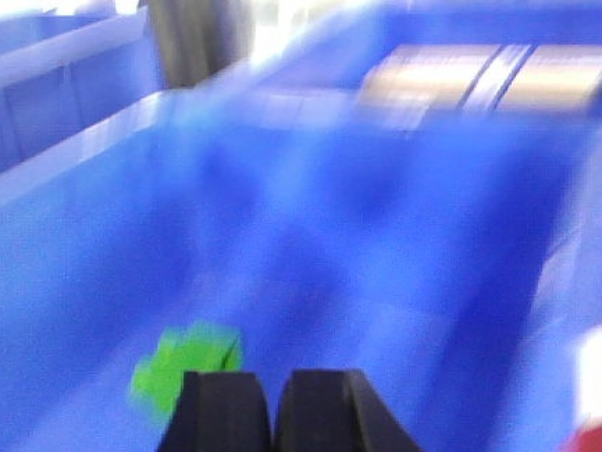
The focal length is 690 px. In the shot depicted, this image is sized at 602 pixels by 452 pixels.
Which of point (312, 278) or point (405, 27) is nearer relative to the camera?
point (312, 278)

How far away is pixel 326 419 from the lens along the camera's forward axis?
0.321ft

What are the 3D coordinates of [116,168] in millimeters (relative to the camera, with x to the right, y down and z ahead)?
(-127, -39, 469)

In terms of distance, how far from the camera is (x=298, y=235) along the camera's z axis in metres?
0.54

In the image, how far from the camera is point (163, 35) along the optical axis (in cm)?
71.4

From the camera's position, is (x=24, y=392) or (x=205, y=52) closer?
(x=24, y=392)

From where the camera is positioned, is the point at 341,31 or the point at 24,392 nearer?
the point at 24,392

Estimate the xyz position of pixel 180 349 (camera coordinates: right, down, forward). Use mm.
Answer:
(-80, 82, 452)

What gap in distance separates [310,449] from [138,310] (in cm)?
43.6

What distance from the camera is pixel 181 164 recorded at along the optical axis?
0.53 meters

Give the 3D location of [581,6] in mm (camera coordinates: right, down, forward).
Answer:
(320, -252, 810)

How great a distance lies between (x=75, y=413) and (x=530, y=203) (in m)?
0.33

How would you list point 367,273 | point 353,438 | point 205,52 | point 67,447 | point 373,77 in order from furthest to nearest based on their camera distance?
point 373,77 > point 205,52 > point 367,273 > point 67,447 > point 353,438

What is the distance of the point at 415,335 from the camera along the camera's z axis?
0.50 meters

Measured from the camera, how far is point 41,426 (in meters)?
0.43

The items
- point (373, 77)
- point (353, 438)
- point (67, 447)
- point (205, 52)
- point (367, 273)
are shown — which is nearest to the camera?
point (353, 438)

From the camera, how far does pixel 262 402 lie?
4.12 inches

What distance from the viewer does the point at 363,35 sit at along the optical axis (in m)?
0.83

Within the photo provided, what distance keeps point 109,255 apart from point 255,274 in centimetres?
14.1

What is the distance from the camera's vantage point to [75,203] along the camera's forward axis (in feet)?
1.43

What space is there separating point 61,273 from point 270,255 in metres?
0.18

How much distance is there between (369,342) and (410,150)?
139mm

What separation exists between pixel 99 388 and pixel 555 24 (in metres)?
0.67
